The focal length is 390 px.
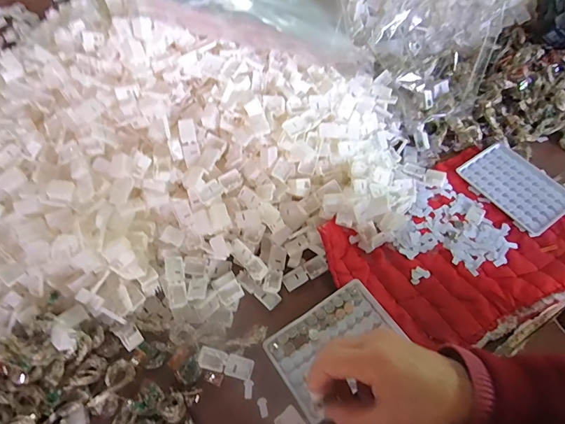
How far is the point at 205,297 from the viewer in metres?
0.428

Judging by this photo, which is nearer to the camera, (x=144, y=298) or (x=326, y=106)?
(x=144, y=298)

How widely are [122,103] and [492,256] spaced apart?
465 millimetres

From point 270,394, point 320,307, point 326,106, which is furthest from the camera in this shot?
point 326,106

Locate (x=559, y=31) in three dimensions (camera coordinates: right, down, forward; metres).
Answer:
(0.439, -0.285, 0.608)

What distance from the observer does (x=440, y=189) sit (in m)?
0.516

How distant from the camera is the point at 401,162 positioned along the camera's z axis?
1.766ft

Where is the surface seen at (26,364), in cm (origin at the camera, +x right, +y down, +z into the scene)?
(-23.0, 13.8, 35.9)

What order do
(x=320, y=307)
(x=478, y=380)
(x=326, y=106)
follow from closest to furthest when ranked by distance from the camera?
(x=478, y=380)
(x=320, y=307)
(x=326, y=106)

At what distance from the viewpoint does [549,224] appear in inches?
19.00

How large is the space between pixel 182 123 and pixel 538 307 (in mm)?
449

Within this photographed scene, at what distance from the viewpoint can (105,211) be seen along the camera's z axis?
0.423m

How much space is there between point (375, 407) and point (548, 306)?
0.847 ft

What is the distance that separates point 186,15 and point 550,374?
51.5 cm

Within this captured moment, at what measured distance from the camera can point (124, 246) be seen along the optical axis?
1.324 feet

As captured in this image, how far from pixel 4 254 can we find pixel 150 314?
0.166m

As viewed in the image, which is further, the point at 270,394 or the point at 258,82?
the point at 258,82

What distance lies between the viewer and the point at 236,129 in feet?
1.532

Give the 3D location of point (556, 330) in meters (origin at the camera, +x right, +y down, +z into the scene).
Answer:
(0.441, 0.191, 0.617)

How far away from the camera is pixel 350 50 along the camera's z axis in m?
0.640

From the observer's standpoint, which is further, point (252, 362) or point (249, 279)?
point (249, 279)

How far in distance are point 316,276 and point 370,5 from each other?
50.1 centimetres

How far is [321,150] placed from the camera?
0.478 metres
